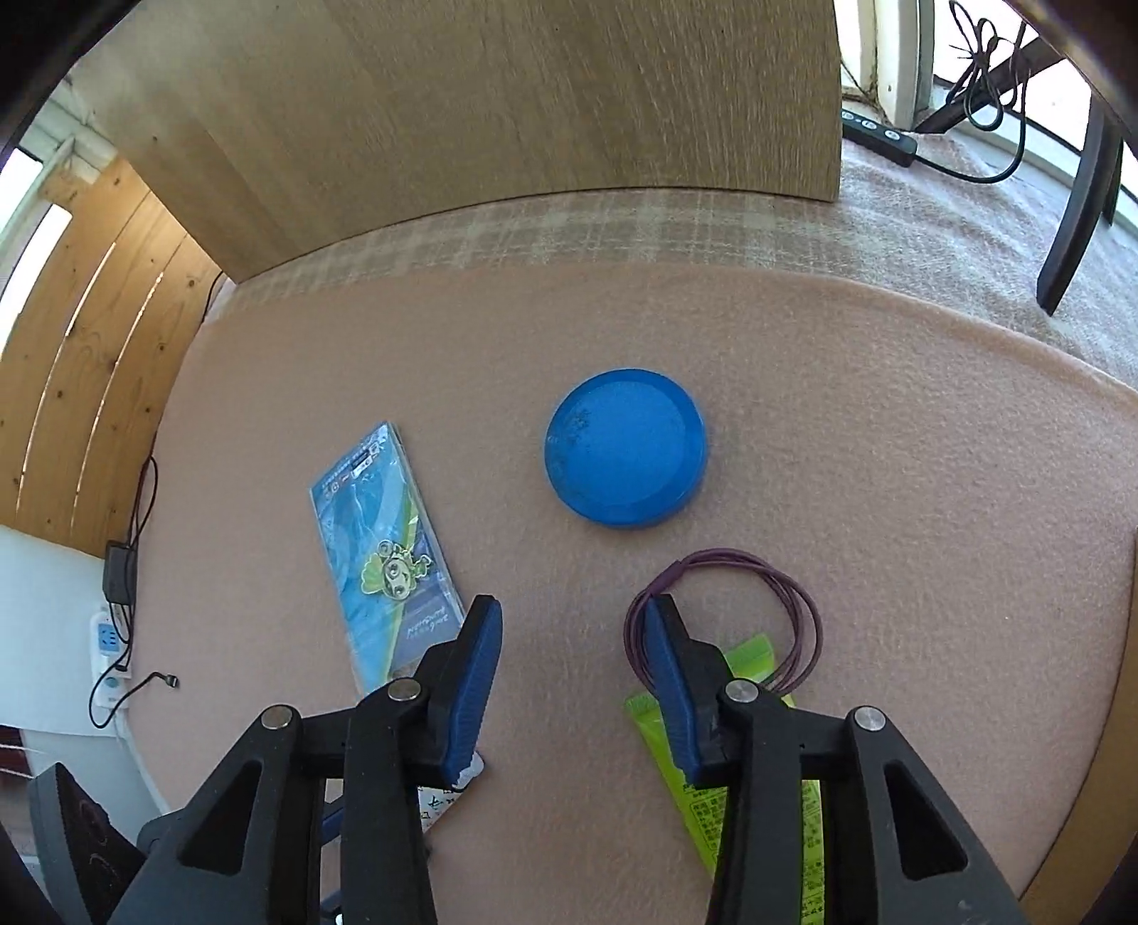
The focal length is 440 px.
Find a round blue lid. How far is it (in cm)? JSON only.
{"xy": [626, 441], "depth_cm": 12.8}
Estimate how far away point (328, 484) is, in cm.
17.9
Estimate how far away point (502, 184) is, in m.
0.189
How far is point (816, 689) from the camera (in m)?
0.102
